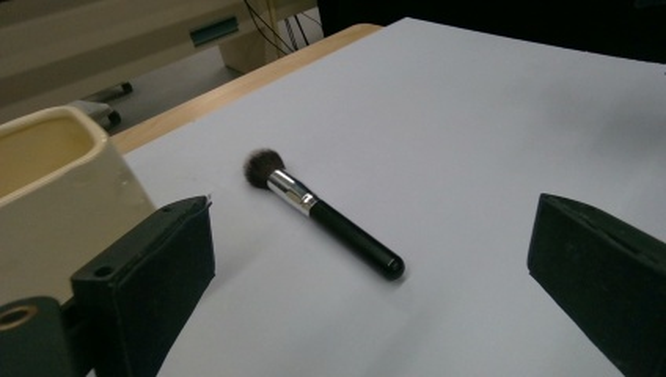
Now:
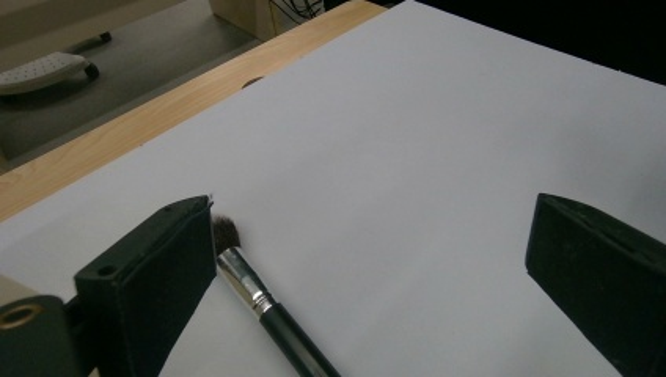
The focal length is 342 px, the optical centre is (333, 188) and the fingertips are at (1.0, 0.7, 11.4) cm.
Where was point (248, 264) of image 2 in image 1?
[295, 178]
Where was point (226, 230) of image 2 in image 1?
[270, 158]
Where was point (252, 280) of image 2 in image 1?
[299, 186]
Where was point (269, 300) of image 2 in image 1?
[316, 199]
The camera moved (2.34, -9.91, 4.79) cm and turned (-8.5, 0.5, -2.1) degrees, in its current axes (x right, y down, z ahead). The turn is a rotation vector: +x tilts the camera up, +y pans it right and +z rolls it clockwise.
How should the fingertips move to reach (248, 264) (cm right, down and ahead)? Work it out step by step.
In image 1: (295, 178)
Lens distortion: small
Corrected for the turn = (295, 178) rotated by (8.5, -0.5, 2.1) degrees = (293, 125)
Shift in y = 125 − 264 = -139 px
Pixels from centre = 125 − 188 = -63 px
Depth = (focal length × move down − pixels from centre × move ahead) / shift = (342 × (-9.91) − (-63) × 4.79) / (-139) = (-3389.22 − (-301.77)) / (-139) = -3087.45 / (-139) = 22.2 cm
Right of the camera = (x − centre x) × depth / focal length = (248 − 333) × 22.2 / 342 = -5.5 cm
Down from the camera = (y − centre y) × depth / focal length = (264 − 188) × 22.2 / 342 = 4.9 cm
Offset = (right, down, depth) − fingertips = (-5.5, 4.9, 22.2) − (1.0, 0.7, 11.4) = (-6.5, 4.2, 10.8) cm
Would closing now pinch that exact spot? no
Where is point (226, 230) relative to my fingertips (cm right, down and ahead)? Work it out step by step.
In image 1: (270, 158)
Lens distortion: small
Corrected for the turn = (270, 158) rotated by (8.5, -0.5, 2.1) degrees = (267, 103)
Shift in y = 103 − 230 = -127 px
Pixels from centre = 103 − 188 = -85 px
Depth = (focal length × move down − pixels from centre × move ahead) / shift = (342 × (-9.91) − (-85) × 4.79) / (-127) = (-3389.22 − (-407.15)) / (-127) = -2982.07 / (-127) = 23.5 cm
Right of the camera = (x − centre x) × depth / focal length = (226 − 333) × 23.5 / 342 = -7.4 cm
Down from the camera = (y − centre y) × depth / focal length = (230 − 188) × 23.5 / 342 = 2.9 cm
Offset = (right, down, depth) − fingertips = (-7.4, 2.9, 23.5) − (1.0, 0.7, 11.4) = (-8.4, 2.2, 12.1) cm
Would closing now pinch that exact spot? no
